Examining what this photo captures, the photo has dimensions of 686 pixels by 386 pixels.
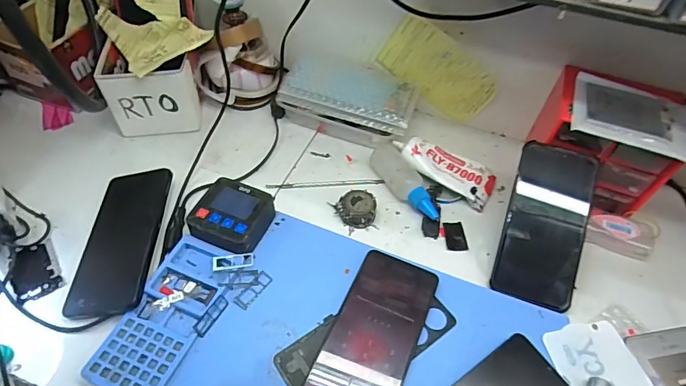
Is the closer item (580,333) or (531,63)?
(580,333)

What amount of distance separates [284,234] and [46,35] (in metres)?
0.462

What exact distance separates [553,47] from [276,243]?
40.3 centimetres

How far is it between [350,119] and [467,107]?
0.548ft

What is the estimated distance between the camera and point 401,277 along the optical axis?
1.355 ft

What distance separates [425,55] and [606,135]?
230mm

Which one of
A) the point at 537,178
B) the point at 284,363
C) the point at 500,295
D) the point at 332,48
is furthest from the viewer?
the point at 332,48

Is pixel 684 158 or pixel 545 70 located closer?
pixel 684 158

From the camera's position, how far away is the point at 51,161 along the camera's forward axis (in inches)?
20.40

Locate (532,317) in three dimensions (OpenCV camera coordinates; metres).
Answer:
(0.181, 0.119, 0.403)

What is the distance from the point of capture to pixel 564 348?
0.385 metres

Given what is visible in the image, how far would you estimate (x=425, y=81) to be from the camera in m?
0.565

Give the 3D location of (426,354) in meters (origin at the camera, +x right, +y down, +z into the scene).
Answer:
(0.076, 0.146, 0.381)

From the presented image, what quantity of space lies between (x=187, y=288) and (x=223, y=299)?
0.123 ft

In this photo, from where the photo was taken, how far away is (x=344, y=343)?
0.374 meters

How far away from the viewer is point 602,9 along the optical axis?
0.327m

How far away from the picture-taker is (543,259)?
426 mm

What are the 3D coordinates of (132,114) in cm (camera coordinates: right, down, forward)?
(-25.8, -9.6, 51.8)

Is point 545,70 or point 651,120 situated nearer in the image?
point 651,120

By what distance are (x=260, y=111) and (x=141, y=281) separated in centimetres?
27.5

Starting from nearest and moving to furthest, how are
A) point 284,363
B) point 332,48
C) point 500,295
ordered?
point 284,363, point 500,295, point 332,48

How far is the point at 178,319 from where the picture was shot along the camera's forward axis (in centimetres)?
38.6

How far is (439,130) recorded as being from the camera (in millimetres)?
595
